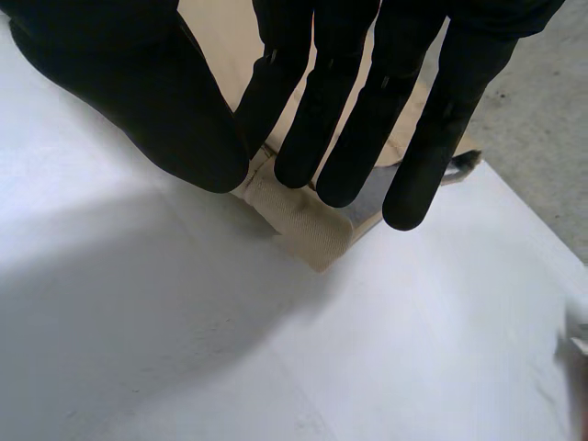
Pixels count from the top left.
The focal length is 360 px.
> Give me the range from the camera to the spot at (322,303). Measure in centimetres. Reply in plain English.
The depth is 17.2 centimetres.
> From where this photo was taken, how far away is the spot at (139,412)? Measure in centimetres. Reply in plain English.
It's roughly 10.8 centimetres from the lens.
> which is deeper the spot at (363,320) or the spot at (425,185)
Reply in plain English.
The farther one is the spot at (363,320).
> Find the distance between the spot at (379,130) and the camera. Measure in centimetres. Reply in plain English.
The spot at (379,130) sits about 12.6 centimetres away.
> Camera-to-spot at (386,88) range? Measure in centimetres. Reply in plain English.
It's about 12.4 centimetres away.
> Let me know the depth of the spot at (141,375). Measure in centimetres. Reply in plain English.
That's 11.4 centimetres.
